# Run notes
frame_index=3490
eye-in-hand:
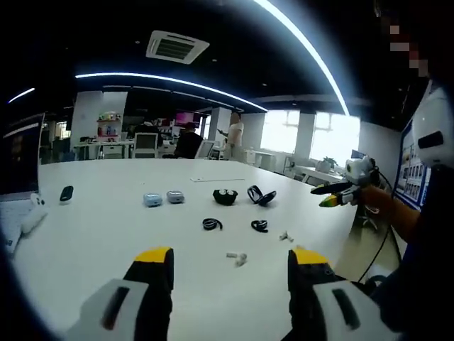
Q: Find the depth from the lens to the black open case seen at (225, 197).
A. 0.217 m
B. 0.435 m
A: B
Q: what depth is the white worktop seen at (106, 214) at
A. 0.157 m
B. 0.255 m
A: B
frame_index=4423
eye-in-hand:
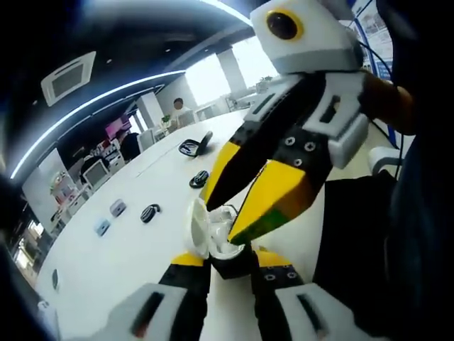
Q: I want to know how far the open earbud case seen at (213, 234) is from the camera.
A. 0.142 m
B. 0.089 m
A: B
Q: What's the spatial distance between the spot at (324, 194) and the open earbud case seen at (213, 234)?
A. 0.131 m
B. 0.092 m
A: A
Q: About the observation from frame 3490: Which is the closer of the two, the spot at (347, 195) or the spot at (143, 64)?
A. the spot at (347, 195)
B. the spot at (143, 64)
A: A
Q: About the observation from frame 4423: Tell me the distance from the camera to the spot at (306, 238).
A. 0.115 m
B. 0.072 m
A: A
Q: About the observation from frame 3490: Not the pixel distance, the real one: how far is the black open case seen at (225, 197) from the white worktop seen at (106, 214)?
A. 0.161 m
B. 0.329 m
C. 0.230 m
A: B
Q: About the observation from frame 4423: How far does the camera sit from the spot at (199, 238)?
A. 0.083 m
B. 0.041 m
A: A
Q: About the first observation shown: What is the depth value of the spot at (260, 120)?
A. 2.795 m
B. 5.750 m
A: B
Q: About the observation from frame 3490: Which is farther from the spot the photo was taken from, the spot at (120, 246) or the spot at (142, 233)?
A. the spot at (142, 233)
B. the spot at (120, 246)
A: A
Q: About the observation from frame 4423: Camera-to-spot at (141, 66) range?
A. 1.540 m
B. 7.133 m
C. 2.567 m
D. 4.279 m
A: C
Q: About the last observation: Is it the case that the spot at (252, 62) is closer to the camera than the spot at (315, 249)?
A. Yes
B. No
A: B
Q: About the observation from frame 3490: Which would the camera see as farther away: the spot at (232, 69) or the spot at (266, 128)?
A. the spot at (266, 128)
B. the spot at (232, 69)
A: A
